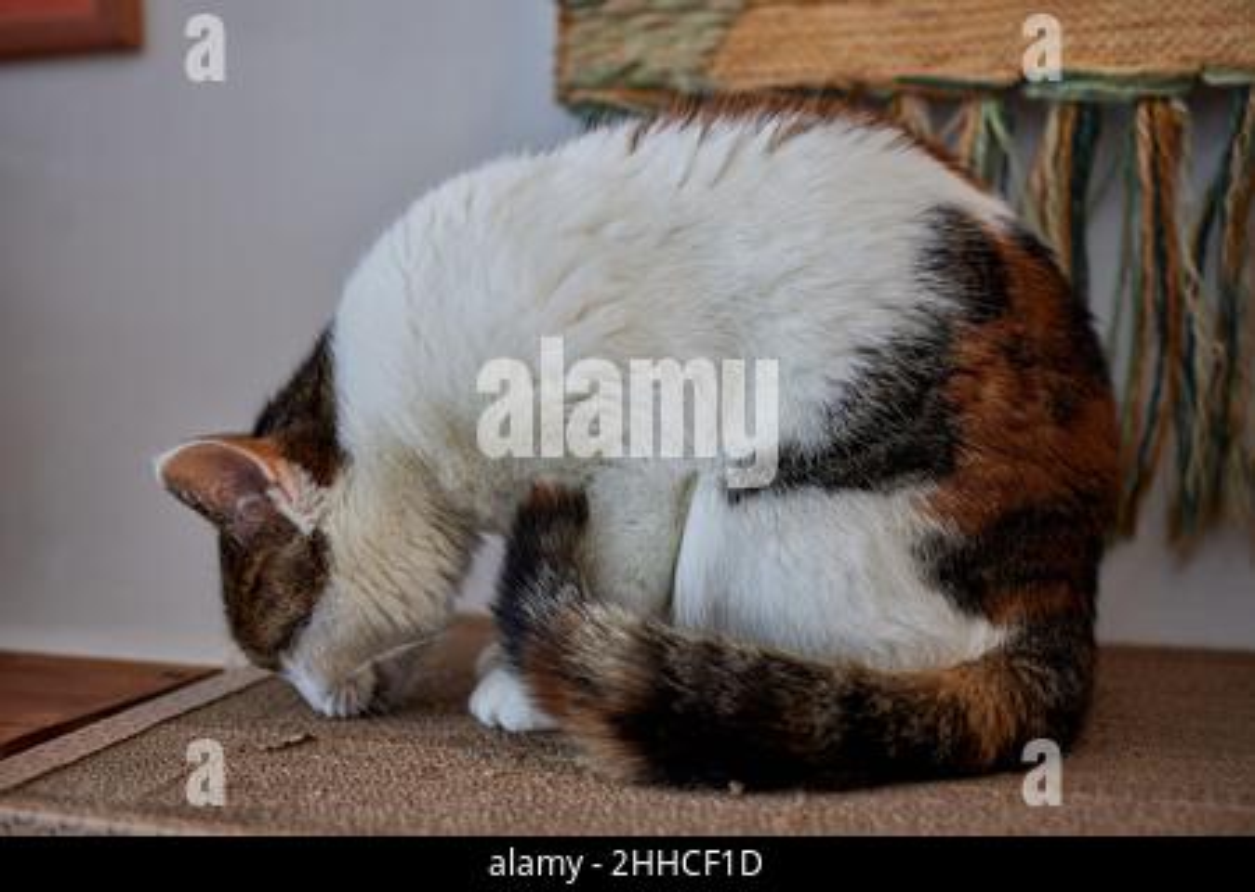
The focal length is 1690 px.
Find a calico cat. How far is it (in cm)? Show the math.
Location: (670, 553)
Edge pixels: (160, 461), (1114, 461)
Apparent span = 1114 - 160 = 954 px
Real span ~ 38.0 cm
Depth = focal length * real span / apparent span = 1690 * 38.0 / 954 = 67.3 cm
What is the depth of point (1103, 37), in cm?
88.0
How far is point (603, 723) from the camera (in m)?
0.617
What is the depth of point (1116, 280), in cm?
92.6
